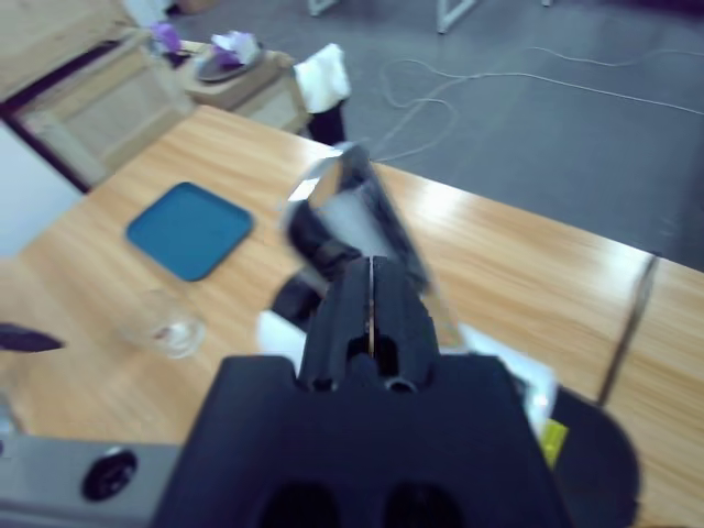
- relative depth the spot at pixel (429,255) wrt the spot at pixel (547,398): 0.322 m
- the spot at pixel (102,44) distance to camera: 0.841 m
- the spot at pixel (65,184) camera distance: 0.732 m
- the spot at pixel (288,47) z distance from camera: 2.619 m
